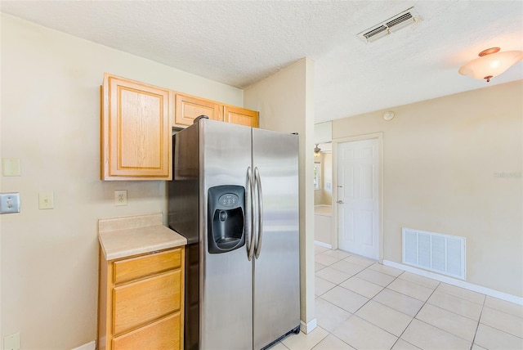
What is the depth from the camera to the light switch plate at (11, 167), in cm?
146.3
